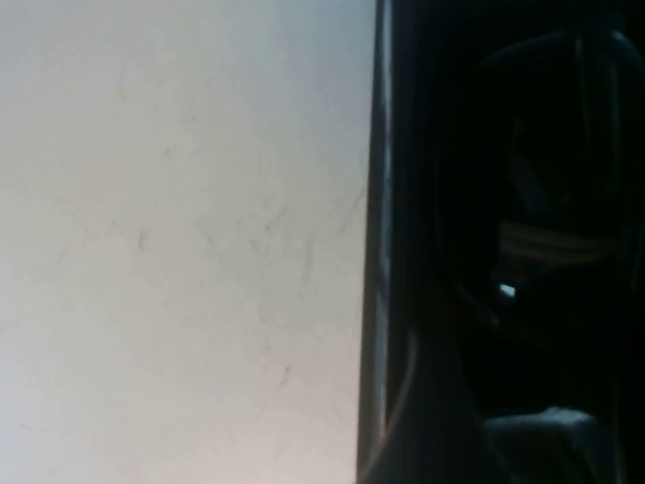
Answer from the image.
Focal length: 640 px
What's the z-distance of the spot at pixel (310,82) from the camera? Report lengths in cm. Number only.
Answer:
15.3
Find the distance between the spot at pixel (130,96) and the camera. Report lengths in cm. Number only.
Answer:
15.5
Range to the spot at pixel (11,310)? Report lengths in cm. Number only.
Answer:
16.3
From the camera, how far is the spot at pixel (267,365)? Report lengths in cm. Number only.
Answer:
16.2
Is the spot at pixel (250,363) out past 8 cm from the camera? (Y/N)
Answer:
Y
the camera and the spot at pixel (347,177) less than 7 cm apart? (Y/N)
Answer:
N
